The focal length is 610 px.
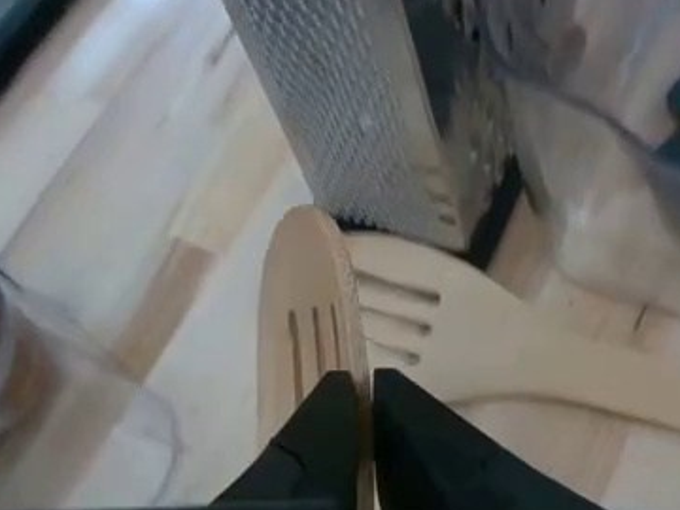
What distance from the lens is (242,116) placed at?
31.6cm

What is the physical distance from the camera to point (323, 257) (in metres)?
0.128

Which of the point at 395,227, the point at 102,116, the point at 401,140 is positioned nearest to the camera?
the point at 401,140

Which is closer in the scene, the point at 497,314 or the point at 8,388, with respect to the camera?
the point at 497,314

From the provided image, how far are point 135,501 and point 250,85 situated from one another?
21.0 centimetres

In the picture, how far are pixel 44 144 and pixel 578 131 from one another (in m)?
0.287

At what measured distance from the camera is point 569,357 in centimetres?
20.8

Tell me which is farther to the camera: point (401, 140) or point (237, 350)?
point (237, 350)

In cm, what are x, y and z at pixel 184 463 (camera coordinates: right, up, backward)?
(-6.1, -8.2, -23.2)

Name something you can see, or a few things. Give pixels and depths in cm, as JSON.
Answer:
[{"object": "slotted wooden spatula", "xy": [320, 306], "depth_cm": 12.7}]

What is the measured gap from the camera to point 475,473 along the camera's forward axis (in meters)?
0.067

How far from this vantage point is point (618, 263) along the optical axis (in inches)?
8.67

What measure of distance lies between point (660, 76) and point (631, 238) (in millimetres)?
76

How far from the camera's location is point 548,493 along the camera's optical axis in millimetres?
62

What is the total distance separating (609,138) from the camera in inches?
9.66

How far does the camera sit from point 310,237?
0.136 m

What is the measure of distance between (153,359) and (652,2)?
26.4 centimetres

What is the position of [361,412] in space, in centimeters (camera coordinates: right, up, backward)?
(0.3, -2.3, -8.7)
